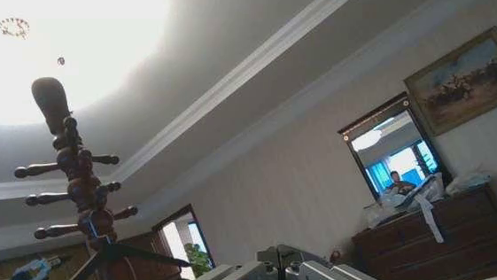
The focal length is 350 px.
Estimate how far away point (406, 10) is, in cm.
308.4
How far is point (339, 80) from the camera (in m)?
3.630
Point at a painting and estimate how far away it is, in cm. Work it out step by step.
Position in the image: (480, 74)
Edges: (449, 53), (483, 112)
Size in pixels = sqrt((483 - 449)**2 + (112 - 53)**2) = 68 px
Physical size ~ 60.4 cm
Depth = focal length * physical size / size in pixels = 350 * 60.4 / 68 = 310.9 cm
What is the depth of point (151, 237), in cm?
531.4
